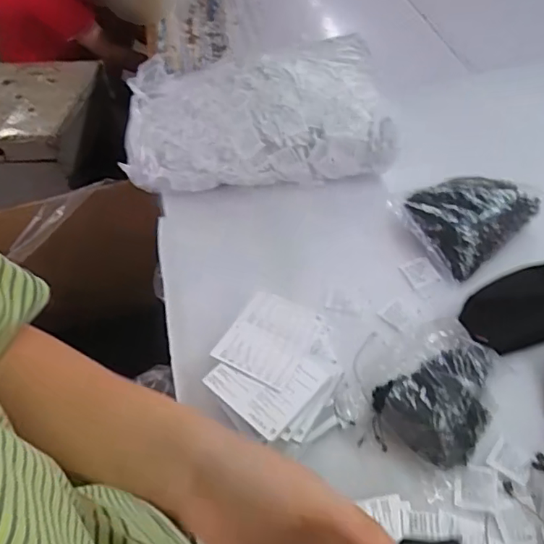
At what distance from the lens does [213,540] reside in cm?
28.5

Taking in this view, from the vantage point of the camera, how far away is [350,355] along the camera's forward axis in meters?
0.64

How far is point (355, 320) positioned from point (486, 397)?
17.0 centimetres

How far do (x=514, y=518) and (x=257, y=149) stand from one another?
0.55 m

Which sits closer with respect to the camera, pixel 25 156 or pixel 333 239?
pixel 333 239

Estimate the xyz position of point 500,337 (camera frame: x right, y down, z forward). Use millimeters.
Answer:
(261, 75, 607)

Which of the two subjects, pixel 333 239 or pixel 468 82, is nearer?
pixel 333 239

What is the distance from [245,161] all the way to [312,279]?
0.21 m

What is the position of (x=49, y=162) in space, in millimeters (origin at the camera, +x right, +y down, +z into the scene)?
(-654, -324, 1575)

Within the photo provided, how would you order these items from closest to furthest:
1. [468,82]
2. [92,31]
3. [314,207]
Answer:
[314,207], [468,82], [92,31]

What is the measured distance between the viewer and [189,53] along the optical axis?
114.7 cm

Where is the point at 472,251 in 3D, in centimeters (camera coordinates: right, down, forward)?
(25.6, -2.7, 67.4)

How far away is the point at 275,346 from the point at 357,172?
0.34 m

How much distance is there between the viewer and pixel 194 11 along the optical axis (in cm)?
134.7

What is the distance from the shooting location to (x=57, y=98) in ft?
5.61

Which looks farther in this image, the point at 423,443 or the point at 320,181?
the point at 320,181

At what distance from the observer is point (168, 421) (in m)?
0.30

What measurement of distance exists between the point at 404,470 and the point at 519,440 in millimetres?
123

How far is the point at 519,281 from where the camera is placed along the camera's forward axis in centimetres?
63.0

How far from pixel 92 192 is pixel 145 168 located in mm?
337

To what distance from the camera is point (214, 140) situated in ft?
2.60

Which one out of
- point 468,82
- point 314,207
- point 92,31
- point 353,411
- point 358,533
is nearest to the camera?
point 358,533

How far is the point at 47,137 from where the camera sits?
4.966ft
